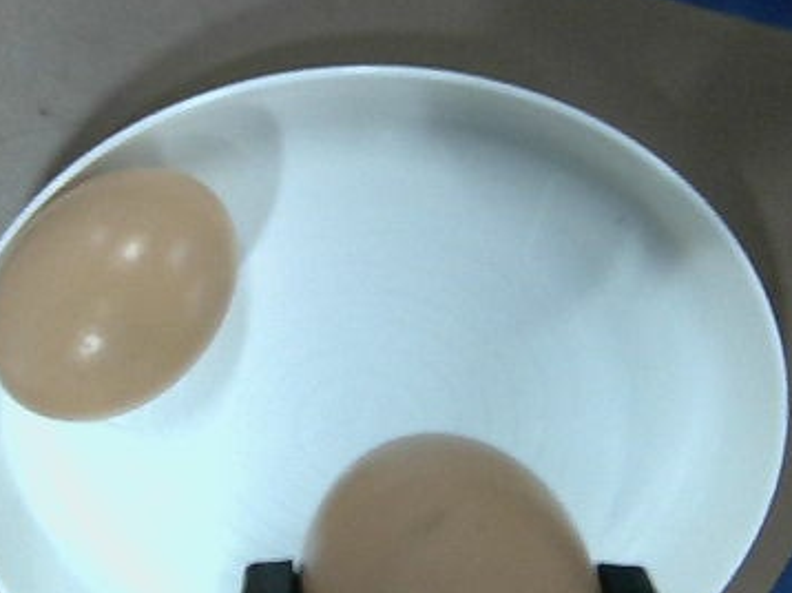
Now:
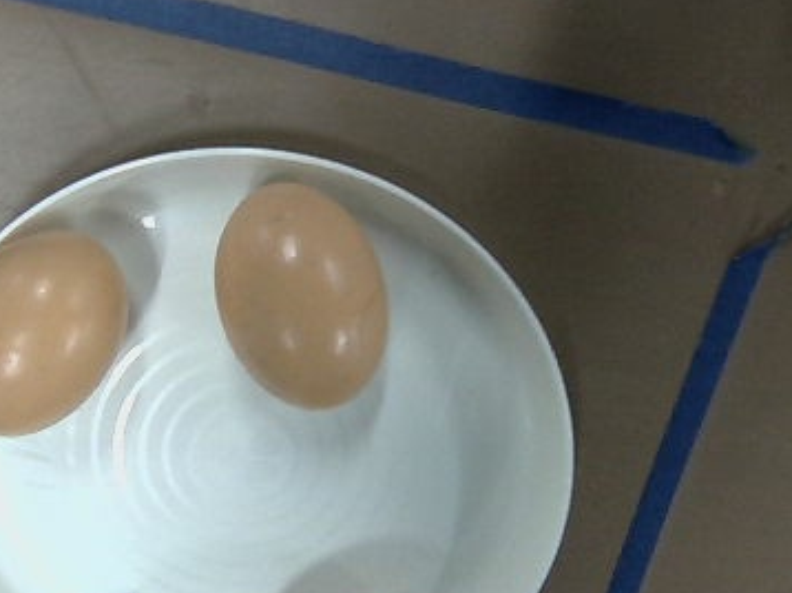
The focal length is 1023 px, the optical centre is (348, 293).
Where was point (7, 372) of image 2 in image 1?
[85, 354]
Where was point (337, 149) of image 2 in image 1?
[509, 60]
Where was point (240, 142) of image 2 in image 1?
[387, 56]
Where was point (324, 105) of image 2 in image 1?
[497, 0]
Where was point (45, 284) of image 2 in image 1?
[135, 242]
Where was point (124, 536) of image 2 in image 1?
[211, 516]
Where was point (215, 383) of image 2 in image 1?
[330, 349]
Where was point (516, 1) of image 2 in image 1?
out of view
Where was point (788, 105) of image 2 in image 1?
out of view
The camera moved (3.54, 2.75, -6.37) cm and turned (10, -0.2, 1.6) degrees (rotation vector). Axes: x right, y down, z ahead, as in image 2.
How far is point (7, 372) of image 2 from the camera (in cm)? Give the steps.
In image 1: (85, 354)
Lens distortion: small
With the camera's turn undone = (85, 354) rotated by (-10, 0.2, -1.6) degrees = (86, 544)
Parallax in y = 544 - 372 = 172 px
Pixels from centre = 544 - 293 = 251 px
Depth = (focal length * move down - pixels from centre * move ahead) / parallax = (1023 * 2.75 - 251 * (-6.37)) / 172 = (2813.25 - (-1598.87)) / 172 = 4412.12 / 172 = 25.7 cm
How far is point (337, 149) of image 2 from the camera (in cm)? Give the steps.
In image 1: (509, 60)
Lens distortion: small
With the camera's turn undone = (509, 60) rotated by (-10, 0.2, -1.6) degrees = (505, 238)
Parallax in x = 505 - 337 = 168 px
Pixels from centre = 505 - 348 = 157 px
Depth = (focal length * move right - pixels from centre * move ahead) / parallax = (1023 * 3.54 - 157 * (-6.37)) / 168 = (3621.42 - (-1000.09)) / 168 = 4621.51 / 168 = 27.5 cm
